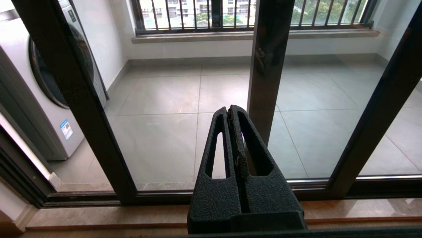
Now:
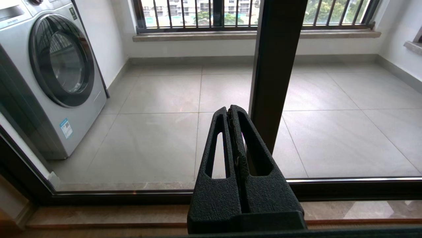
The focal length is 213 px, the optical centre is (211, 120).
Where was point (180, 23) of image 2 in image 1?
[179, 25]
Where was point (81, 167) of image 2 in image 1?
[82, 168]
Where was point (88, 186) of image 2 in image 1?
[88, 187]
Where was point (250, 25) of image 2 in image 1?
[248, 25]
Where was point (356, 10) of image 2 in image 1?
[355, 10]
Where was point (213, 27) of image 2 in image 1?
[212, 28]
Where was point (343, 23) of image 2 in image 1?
[342, 22]
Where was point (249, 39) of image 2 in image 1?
[248, 39]
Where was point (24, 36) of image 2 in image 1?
[24, 39]
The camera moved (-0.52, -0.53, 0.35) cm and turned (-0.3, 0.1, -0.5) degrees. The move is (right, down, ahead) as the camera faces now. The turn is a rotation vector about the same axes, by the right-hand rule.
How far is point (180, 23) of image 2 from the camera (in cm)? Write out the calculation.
Same point in image 1: (179, 25)
Lens distortion: small
Without the rotation = (179, 25) rotated by (0.3, -0.1, 0.5) degrees = (179, 23)
Disparity in x = 179 - 180 = -1 px, too small to triangulate
Estimated depth: about 222.4 cm
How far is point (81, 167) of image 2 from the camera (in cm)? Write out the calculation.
Same point in image 1: (82, 168)
Lens distortion: small
Without the rotation = (82, 168) rotated by (0.3, -0.1, 0.5) degrees = (81, 166)
Disparity in y = 166 - 167 = -1 px, too small to triangulate
Estimated depth: about 122.2 cm
